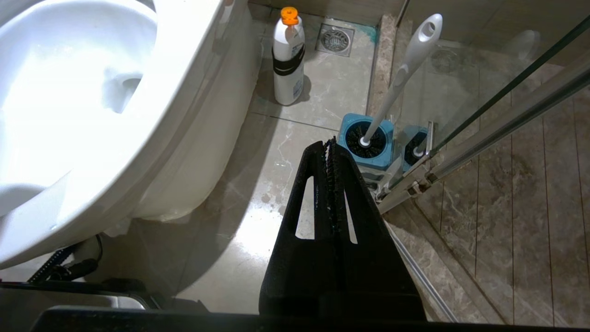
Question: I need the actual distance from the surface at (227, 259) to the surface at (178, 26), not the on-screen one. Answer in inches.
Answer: 18.6 in.

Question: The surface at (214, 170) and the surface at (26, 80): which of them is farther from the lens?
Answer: The surface at (214, 170).

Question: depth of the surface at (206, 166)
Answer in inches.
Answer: 24.4 in.

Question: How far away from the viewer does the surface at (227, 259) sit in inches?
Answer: 25.5 in.

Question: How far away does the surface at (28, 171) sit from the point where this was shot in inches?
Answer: 16.6 in.

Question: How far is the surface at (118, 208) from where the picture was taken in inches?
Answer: 13.5 in.

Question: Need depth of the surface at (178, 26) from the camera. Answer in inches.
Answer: 14.0 in.

